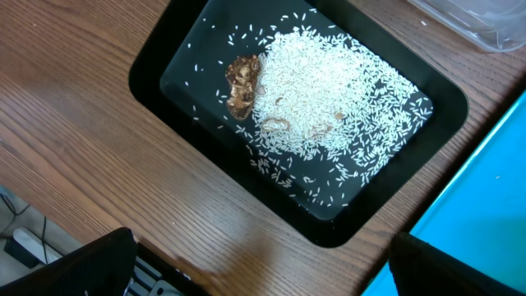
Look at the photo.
Input: Work out how far the gripper fingertips are from the black tray at [329, 226]. (in inches) Just the number.
Output: 8.3
